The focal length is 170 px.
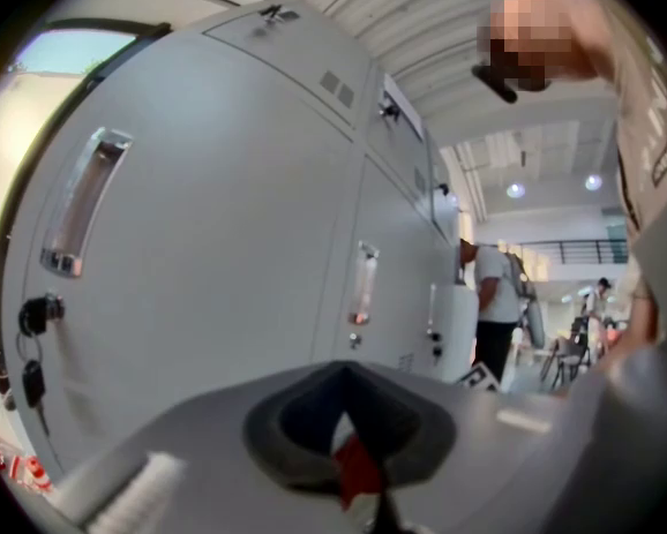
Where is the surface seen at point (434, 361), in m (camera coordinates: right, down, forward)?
(0.308, 0.289, 0.442)

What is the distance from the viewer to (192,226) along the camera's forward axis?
0.358 feet

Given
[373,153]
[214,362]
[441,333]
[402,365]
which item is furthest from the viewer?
[441,333]

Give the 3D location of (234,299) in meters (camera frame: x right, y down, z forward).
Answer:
(-0.079, 0.025, 0.128)

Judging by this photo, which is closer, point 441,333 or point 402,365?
point 402,365

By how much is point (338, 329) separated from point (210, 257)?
0.496 feet

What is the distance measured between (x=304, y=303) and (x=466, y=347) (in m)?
0.794

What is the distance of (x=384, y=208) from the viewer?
0.275 m

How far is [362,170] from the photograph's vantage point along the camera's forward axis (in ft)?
0.800

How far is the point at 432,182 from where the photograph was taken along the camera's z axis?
471 millimetres

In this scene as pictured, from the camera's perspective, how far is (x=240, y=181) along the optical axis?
0.133 meters

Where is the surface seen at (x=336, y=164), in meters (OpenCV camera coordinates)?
(0.003, -0.133, 0.208)

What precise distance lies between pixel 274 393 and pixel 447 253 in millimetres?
646

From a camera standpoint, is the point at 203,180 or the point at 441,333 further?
the point at 441,333

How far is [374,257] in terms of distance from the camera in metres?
0.249

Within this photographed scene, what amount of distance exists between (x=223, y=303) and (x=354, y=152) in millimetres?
256

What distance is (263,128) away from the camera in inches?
5.70

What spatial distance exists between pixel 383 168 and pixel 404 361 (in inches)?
14.70

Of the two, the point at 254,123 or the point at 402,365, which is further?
the point at 402,365

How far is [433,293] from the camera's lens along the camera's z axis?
1.386ft

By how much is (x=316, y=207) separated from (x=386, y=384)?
6.81 inches

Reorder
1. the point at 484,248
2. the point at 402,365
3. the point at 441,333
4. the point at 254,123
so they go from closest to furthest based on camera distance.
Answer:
1. the point at 254,123
2. the point at 402,365
3. the point at 441,333
4. the point at 484,248

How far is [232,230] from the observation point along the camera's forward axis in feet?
0.424
